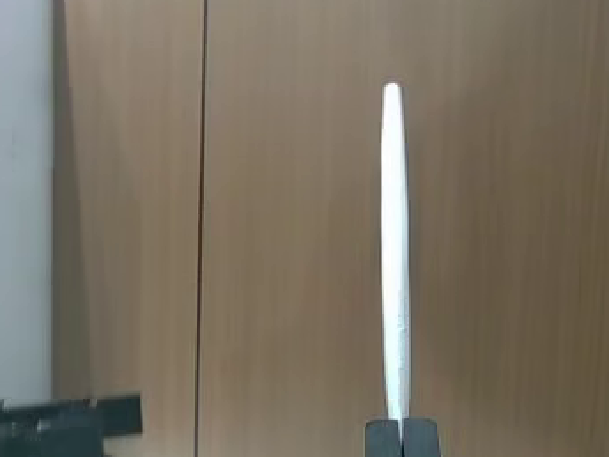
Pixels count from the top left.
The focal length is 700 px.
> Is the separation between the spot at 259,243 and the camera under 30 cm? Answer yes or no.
No.
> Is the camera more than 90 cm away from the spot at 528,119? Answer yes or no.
No.
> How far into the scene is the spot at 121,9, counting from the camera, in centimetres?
84 cm.
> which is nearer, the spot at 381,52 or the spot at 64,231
The spot at 381,52.
